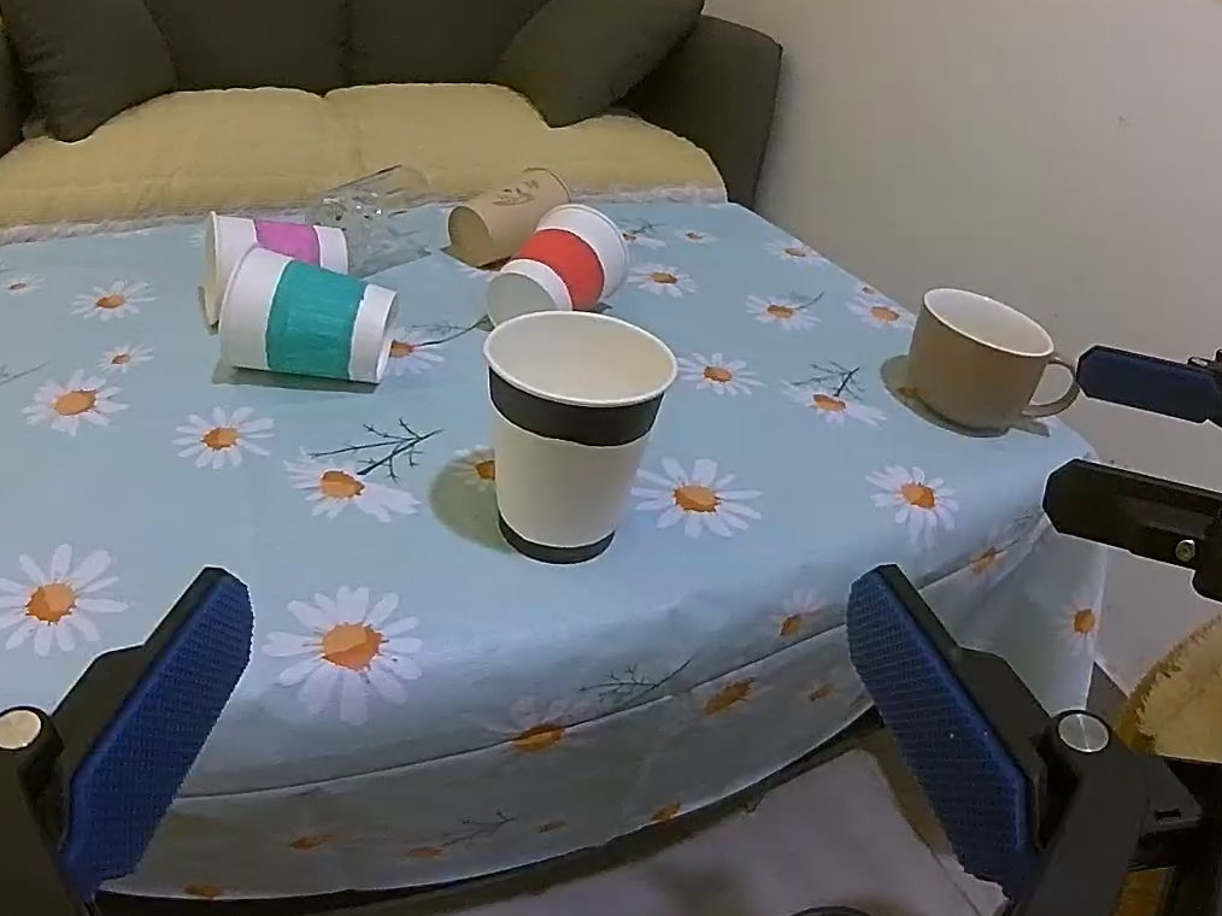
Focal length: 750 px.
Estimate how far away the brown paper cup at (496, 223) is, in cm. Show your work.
Actual size: about 10.9 cm
Opposite edges: (447, 250), (566, 186)
Apparent size = sqrt((566 - 447)^2 + (250 - 186)^2) = 135 px
Depth = focal length * actual size / apparent size = 750 * 10.9 / 135 = 60.6 cm
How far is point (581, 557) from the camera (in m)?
0.315
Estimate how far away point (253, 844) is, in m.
0.274
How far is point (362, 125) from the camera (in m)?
1.059
